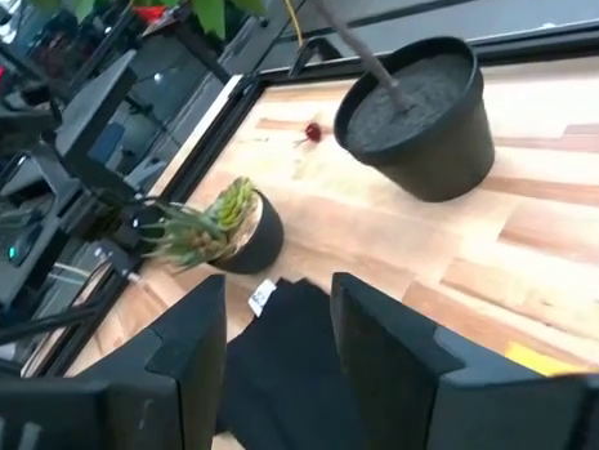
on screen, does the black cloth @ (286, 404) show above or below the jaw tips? below
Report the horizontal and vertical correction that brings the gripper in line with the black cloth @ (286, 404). 24 millimetres to the right / 212 millimetres down
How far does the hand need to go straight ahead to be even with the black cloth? 176 millimetres
